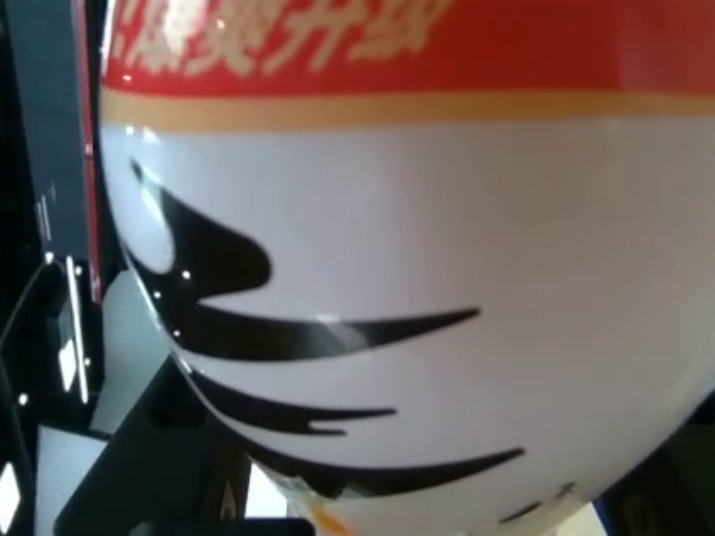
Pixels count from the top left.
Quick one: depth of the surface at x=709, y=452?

approximately 7.2 cm

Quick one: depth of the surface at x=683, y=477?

approximately 6.8 cm

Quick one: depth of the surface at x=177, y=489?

approximately 6.9 cm

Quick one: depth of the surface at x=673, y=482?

approximately 7.0 cm

